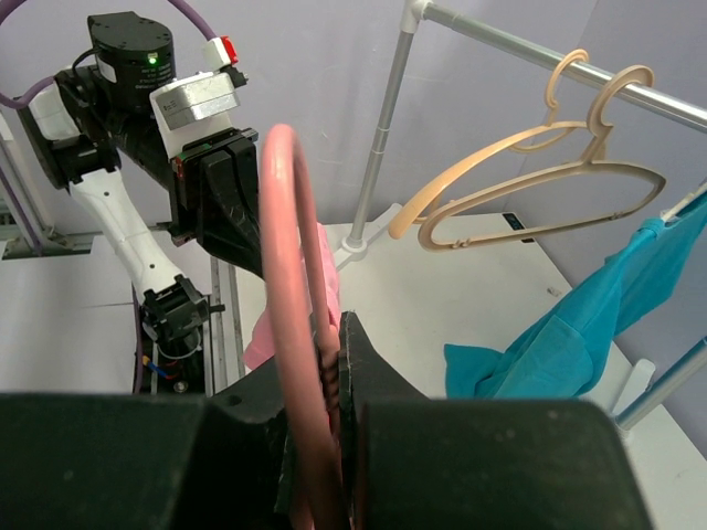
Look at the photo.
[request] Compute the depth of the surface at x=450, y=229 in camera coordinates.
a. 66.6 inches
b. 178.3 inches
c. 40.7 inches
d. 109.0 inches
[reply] c.
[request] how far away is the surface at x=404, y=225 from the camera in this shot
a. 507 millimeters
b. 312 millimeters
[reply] a.
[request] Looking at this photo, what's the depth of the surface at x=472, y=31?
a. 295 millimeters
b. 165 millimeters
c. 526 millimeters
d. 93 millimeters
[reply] c.
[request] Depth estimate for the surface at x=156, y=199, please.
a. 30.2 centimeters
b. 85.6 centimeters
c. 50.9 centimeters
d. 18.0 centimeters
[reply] b.
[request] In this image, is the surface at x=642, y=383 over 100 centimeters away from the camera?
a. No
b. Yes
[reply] a.
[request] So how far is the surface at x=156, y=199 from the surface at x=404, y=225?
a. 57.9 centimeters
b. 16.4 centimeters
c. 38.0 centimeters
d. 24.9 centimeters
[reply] a.
